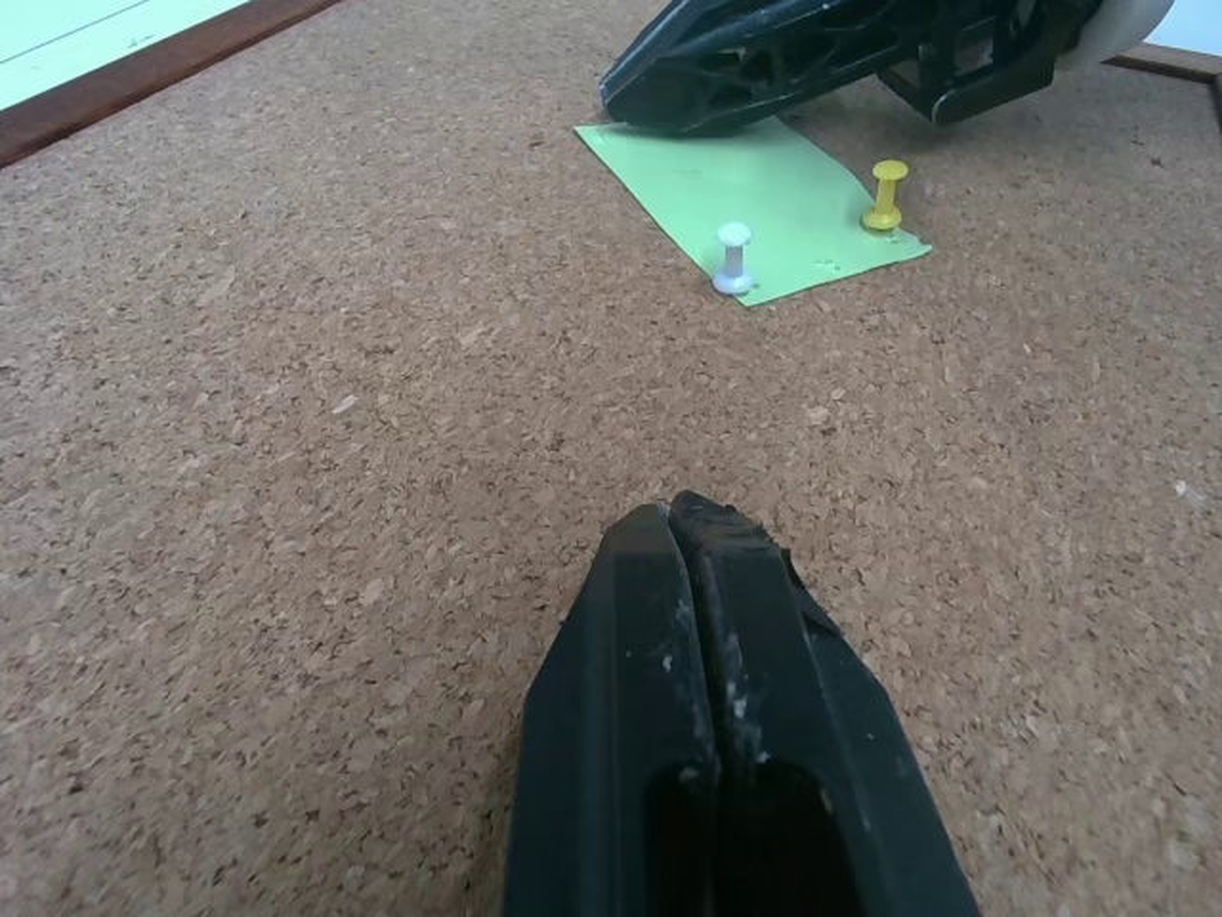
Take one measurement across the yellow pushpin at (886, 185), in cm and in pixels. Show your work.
True size ≈ 1.4 cm
Opposite edges: (880, 229), (890, 161)
Size in pixels = √((890 - 880)² + (229 - 161)²) = 69 px
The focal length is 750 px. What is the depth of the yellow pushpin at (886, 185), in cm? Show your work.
Depth = focal length · true size / size in pixels = 750 · 1.4 / 69 = 15.2 cm
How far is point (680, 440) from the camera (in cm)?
12.1
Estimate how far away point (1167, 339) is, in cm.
14.4
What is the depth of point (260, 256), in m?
0.146
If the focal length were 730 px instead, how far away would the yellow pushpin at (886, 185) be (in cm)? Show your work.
Depth = focal length · true size / size in pixels = 730 · 1.4 / 69 = 14.8 cm
